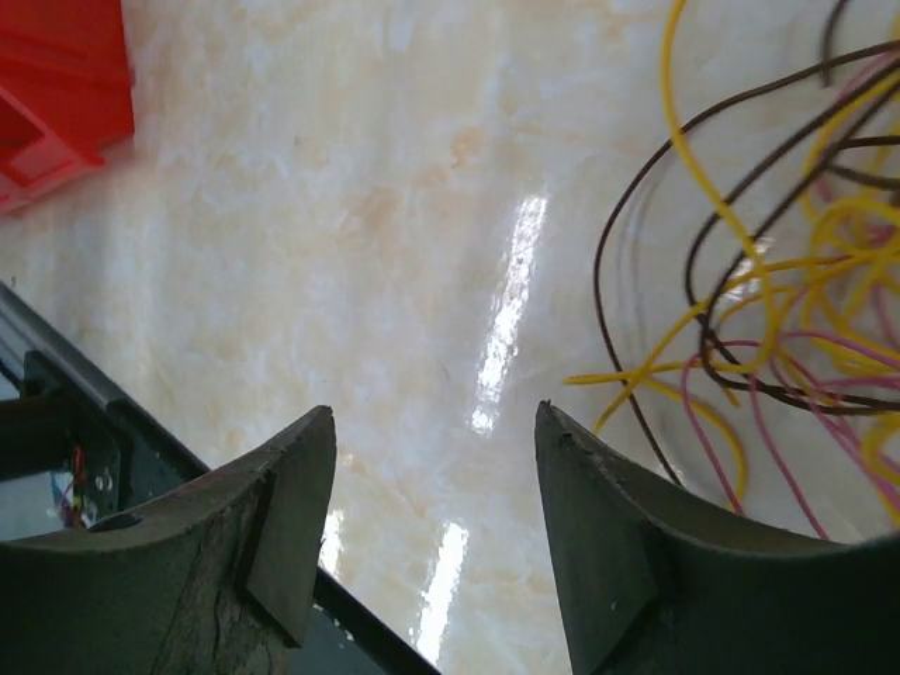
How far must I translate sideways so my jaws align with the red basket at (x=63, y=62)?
Left by 21.3 cm

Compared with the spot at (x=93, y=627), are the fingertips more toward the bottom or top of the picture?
Top

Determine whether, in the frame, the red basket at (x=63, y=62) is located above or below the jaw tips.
Above

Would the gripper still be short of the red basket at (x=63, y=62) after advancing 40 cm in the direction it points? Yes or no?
No

